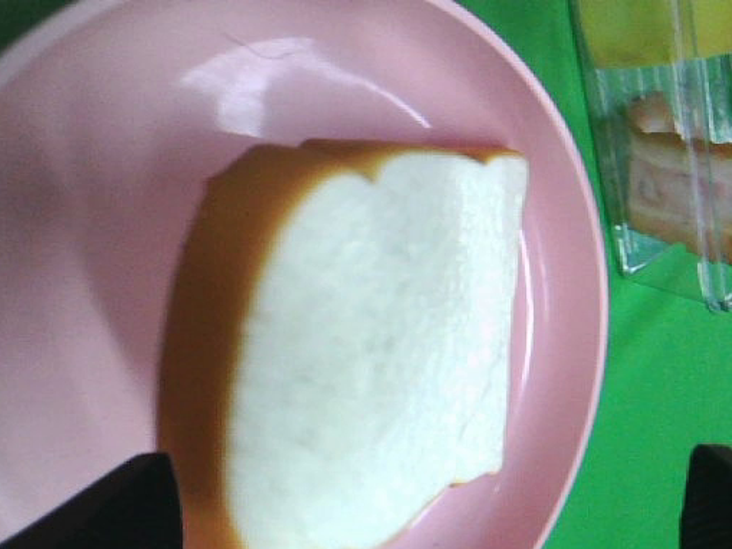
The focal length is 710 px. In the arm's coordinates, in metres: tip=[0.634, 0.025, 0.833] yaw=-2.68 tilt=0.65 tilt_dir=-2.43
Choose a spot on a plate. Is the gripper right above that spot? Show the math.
Plate: pixel (108, 114)
Spot straight below the gripper: (218, 366)
Error right in the picture: about -0.025 m
Error up in the picture: about 0.065 m
Picture right, in the arm's axes = (cos(yaw), sin(yaw)) = (cos(-2.68), sin(-2.68)) = (-0.895, -0.445)
Picture up, in the arm's axes = (-sin(yaw), cos(yaw)) = (0.445, -0.895)
Move = error right * picture right + error up * picture up = -0.025 * (-0.895, -0.445) + 0.065 * (0.445, -0.895) = (0.051, -0.047) m
Goal = tip + move = (0.634, 0.025) + (0.051, -0.047) = (0.685, -0.022) m
Distance to move = sqrt(0.051^2 + (-0.047)^2) = 0.069 m
Lined up (within 0.02 m)? 0.069 >= 0.02, so no
